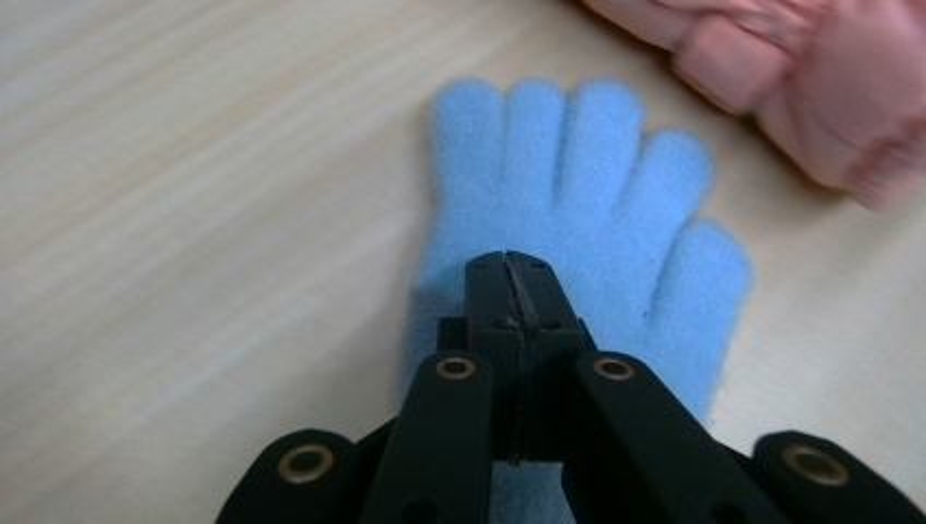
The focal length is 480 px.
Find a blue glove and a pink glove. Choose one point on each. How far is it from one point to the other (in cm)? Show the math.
Blue glove: at (579, 206), depth ≈ 10.9 cm
Pink glove: at (787, 75), depth ≈ 10.8 cm
Gap across the image ≈ 5.6 cm
Depth gap = 10.9 - 10.8 = 0.1 cm
Straight-line distance = √(gap across the image² + depth gap²) = √(5.6² + 0.1²) = 5.6 cm
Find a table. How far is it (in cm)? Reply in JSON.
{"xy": [197, 164], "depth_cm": 12.6}
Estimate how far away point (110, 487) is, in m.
0.103
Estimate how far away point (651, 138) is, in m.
0.130
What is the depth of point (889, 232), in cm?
12.9
